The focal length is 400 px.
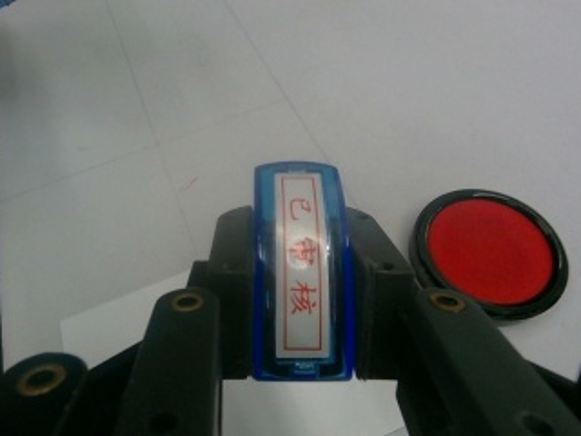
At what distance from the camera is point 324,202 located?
0.090m

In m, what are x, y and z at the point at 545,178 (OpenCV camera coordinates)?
(0.142, -0.022, 0.232)

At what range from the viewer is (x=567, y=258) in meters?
0.195

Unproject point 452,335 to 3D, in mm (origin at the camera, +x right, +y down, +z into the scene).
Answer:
(25, 18, 64)

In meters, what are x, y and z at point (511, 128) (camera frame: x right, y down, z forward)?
(0.134, -0.055, 0.251)

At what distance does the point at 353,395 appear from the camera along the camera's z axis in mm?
176

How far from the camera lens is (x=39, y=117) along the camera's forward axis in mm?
265

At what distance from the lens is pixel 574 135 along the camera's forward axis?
9.73 inches

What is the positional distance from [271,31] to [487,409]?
307mm

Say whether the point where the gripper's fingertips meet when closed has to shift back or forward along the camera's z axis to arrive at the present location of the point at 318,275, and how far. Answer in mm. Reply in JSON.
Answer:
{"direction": "back", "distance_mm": 31}

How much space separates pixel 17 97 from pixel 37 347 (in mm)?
195

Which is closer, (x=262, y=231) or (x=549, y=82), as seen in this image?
(x=262, y=231)

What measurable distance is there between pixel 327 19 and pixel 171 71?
0.420ft

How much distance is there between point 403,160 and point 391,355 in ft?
0.586

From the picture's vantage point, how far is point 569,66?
277 millimetres

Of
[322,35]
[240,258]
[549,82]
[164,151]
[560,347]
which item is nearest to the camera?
[240,258]

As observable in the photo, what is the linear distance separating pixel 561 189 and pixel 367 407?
0.527 ft

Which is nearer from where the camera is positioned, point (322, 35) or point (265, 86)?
point (265, 86)

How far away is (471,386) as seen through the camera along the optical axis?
0.053 m

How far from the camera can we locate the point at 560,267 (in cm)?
19.1

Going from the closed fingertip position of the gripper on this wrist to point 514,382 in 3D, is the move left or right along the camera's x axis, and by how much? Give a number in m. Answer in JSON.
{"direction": "right", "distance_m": 0.030}

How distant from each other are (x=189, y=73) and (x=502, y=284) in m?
0.238

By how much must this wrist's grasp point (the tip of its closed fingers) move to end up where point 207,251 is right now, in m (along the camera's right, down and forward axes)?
(-0.044, 0.012, 0.099)

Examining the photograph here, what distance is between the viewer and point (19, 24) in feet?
1.046

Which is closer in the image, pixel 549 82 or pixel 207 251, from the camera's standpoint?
pixel 207 251

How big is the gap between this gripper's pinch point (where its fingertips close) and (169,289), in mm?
113

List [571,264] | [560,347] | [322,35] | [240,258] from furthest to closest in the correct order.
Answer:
1. [322,35]
2. [571,264]
3. [560,347]
4. [240,258]
